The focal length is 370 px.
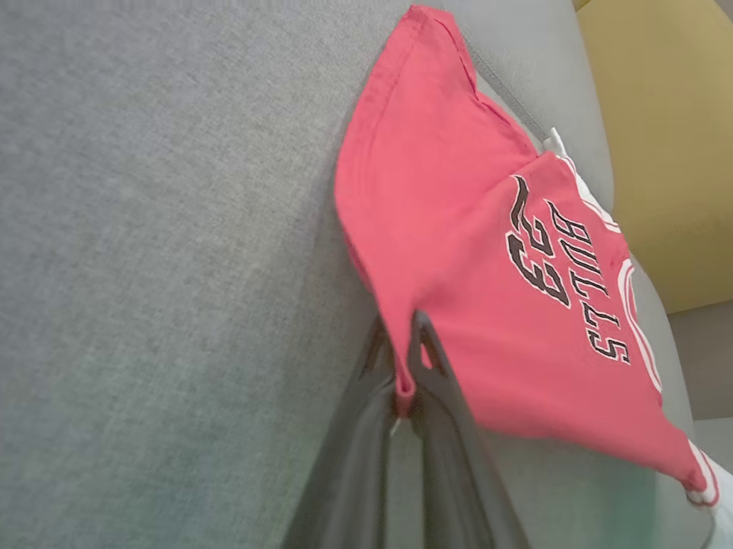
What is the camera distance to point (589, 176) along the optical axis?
0.682 meters

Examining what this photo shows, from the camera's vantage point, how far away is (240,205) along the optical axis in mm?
160

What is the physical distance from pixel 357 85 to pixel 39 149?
16.2cm

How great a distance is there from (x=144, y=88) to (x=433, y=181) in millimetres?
155

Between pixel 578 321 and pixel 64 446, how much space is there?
0.310m

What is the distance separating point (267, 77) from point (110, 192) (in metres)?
0.096

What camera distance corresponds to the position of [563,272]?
0.994 ft

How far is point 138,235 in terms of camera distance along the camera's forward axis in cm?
13.5

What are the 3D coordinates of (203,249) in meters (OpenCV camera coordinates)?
(-0.061, -0.009, 0.147)

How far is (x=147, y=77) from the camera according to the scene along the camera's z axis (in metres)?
0.153

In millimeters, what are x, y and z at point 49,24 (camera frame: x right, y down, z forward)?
(-112, -89, 138)

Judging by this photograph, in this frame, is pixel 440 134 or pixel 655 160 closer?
pixel 440 134

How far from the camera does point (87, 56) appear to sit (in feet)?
0.467

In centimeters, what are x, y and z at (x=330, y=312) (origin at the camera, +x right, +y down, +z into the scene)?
(-1.6, 1.7, 17.0)

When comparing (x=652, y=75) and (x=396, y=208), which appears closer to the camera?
(x=396, y=208)

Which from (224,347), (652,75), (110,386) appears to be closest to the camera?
(110,386)

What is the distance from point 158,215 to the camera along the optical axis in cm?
14.1

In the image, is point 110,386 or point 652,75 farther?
point 652,75

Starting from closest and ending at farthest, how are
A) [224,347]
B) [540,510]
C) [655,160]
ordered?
[224,347] < [540,510] < [655,160]

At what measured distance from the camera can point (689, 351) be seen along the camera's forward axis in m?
0.790

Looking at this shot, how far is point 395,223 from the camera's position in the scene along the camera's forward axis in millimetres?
201

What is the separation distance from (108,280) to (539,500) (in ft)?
0.856

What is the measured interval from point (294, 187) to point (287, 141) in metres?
0.024
